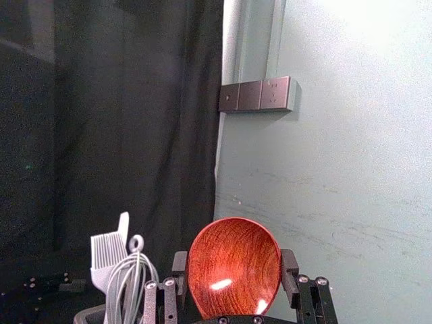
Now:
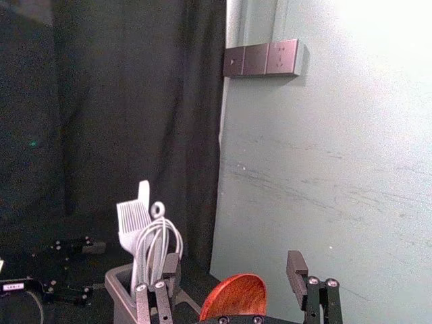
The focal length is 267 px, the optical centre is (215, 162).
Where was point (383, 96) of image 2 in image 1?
[375, 130]
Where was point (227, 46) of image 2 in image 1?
[223, 83]
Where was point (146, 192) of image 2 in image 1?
[126, 223]
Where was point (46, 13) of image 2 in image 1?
[49, 51]
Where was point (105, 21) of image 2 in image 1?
[105, 59]
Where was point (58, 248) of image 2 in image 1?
[32, 285]
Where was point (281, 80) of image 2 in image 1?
[274, 115]
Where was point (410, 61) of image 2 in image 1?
[399, 97]
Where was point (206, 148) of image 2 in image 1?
[202, 181]
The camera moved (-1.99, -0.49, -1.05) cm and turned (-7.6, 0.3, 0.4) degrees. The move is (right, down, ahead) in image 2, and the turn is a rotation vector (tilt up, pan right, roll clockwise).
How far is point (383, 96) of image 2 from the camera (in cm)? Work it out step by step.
Same point in image 1: (375, 130)
Lens distortion: small
With the camera's turn undone = (375, 130) rotated by (7.6, -0.3, -0.4) degrees = (377, 92)
Parallax in x = 377 − 383 = -6 px, too small to triangulate
Estimated depth ≈ 58.7 cm
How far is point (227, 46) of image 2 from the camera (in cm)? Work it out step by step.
Same point in image 1: (223, 83)
Lens distortion: small
With the camera's turn undone = (223, 83) rotated by (7.6, -0.3, -0.4) degrees = (221, 43)
Parallax in x = 221 − 227 = -6 px, too small to triangulate
Estimated depth ≈ 88.9 cm
